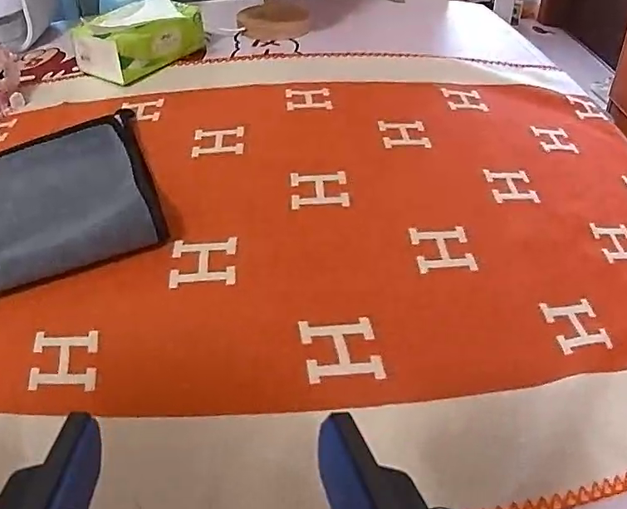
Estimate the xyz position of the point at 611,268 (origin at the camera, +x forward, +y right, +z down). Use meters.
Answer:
(0.369, 0.250, 0.007)

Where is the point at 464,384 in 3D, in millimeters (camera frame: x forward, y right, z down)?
(295, 95, 76)

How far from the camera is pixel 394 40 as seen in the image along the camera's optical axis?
25.06 inches

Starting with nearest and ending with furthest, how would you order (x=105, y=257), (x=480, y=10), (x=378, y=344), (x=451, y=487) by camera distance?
(x=451, y=487) < (x=378, y=344) < (x=105, y=257) < (x=480, y=10)

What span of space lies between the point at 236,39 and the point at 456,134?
0.323 metres

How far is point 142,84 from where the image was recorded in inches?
21.05

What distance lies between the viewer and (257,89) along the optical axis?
1.722ft

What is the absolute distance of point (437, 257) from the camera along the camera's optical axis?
365mm

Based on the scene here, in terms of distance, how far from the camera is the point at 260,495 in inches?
9.53

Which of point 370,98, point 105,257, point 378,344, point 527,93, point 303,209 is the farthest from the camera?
point 527,93

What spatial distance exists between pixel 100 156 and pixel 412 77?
1.165ft

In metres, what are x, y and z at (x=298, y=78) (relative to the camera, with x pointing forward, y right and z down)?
(0.545, -0.011, -0.196)

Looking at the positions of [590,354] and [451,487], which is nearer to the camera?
[451,487]

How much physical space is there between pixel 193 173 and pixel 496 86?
379mm

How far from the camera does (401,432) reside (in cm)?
27.2

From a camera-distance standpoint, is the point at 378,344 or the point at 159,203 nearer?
the point at 378,344

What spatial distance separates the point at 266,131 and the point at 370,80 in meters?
0.158

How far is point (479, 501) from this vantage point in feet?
0.801

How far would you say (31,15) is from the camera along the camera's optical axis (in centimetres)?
59.8

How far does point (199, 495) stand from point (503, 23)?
2.620 ft

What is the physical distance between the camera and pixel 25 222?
0.358 m

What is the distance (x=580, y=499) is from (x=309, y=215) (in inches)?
10.85

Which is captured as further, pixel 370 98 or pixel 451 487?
pixel 370 98
